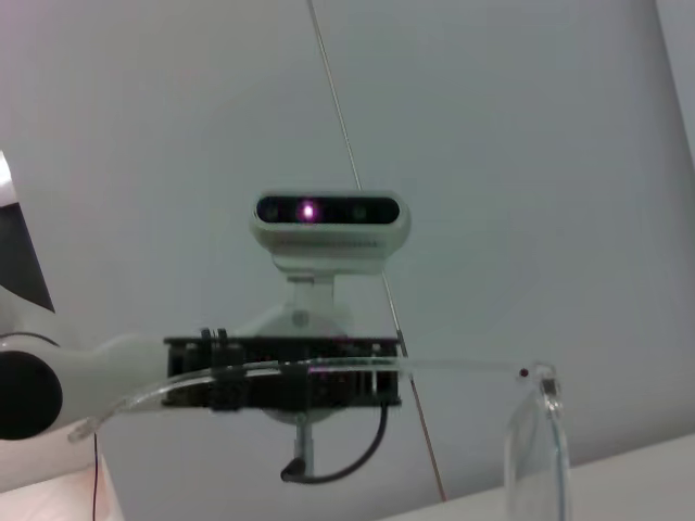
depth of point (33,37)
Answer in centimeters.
roughly 71.3cm
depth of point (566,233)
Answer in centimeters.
roughly 74.8cm
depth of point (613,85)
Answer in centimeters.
roughly 72.5cm
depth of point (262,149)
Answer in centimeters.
roughly 73.0cm
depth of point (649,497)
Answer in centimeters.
roughly 65.5cm
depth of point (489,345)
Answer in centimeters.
roughly 76.5cm
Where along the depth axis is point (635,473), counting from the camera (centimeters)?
roughly 70.9cm
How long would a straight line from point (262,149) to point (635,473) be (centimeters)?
roughly 53.5cm
